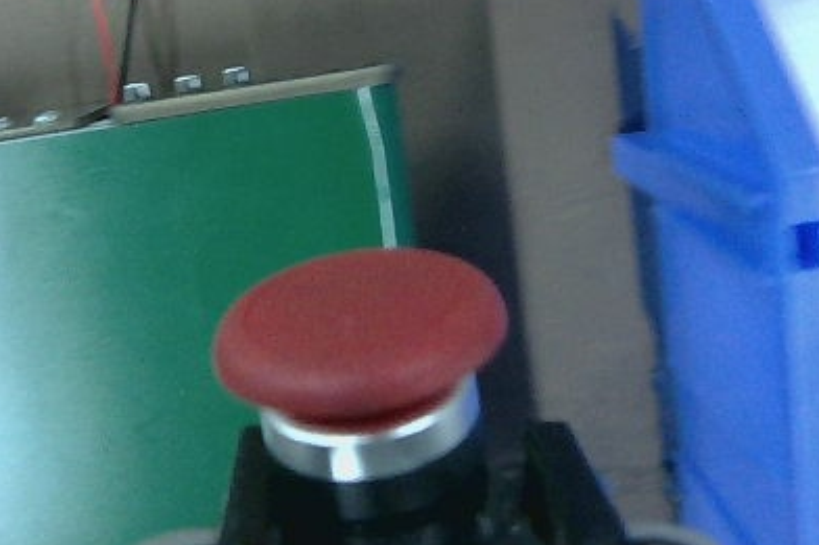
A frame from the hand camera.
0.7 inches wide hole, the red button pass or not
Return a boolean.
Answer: false
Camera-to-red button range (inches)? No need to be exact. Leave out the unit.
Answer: 5
